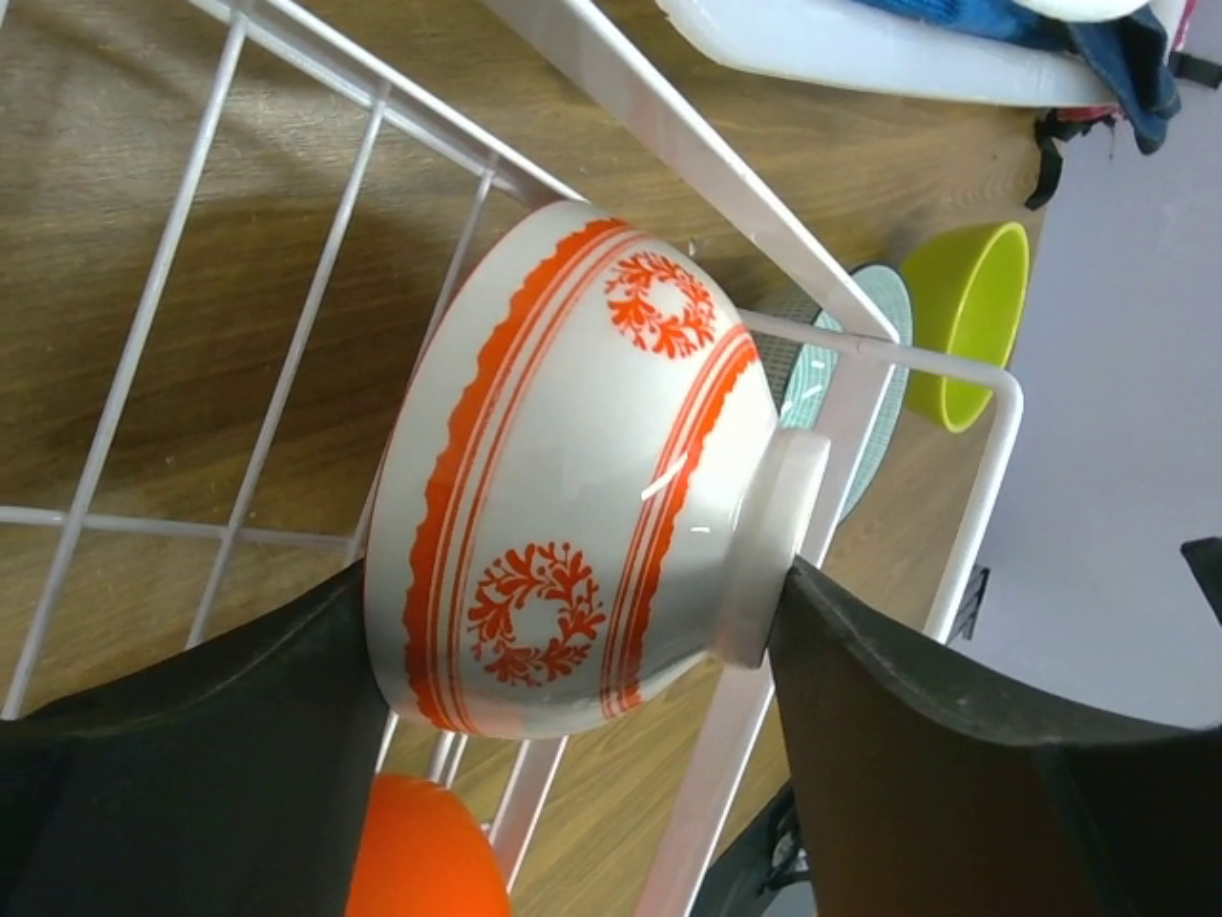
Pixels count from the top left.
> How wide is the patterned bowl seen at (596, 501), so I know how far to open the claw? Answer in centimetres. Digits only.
6.2
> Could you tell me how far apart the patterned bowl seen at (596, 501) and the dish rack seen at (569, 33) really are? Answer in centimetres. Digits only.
5.9
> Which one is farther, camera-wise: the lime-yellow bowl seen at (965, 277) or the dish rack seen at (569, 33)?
lime-yellow bowl
